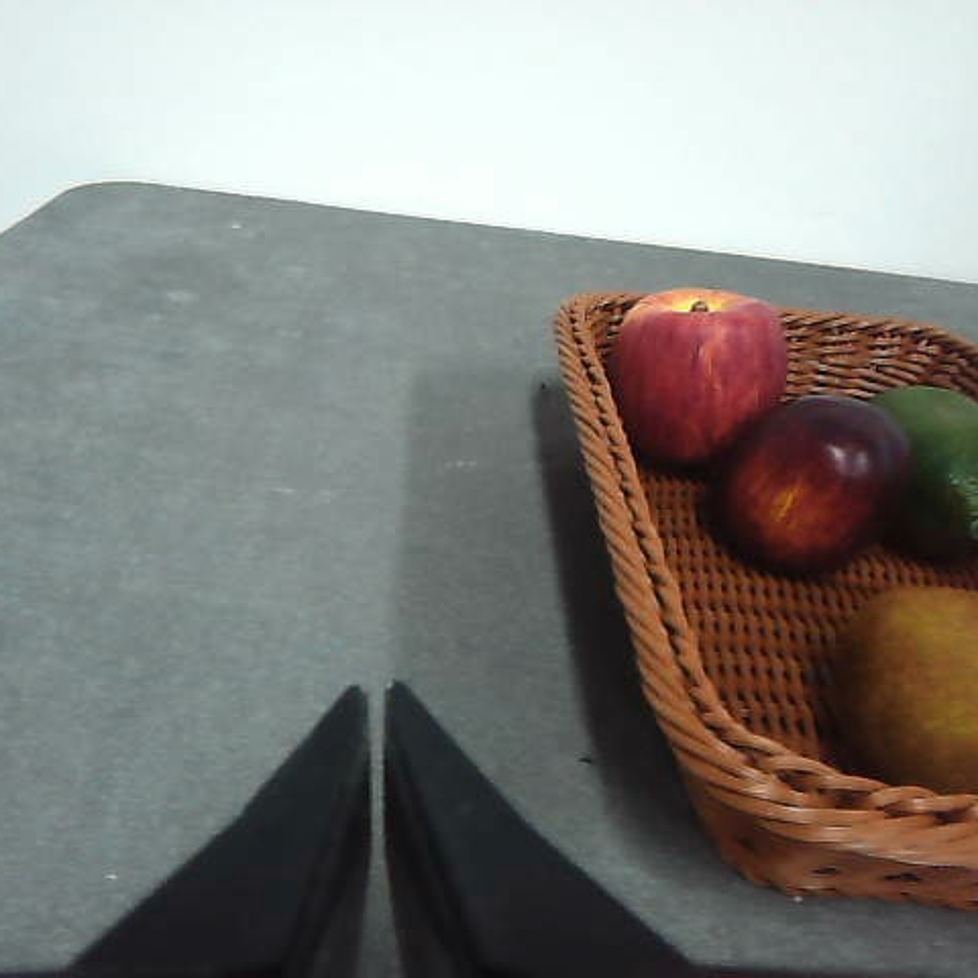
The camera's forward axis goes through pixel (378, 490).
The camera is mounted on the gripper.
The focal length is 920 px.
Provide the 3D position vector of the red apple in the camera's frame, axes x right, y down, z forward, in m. (0.123, -0.045, 0.356)
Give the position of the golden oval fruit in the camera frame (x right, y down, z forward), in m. (0.144, 0.052, 0.241)
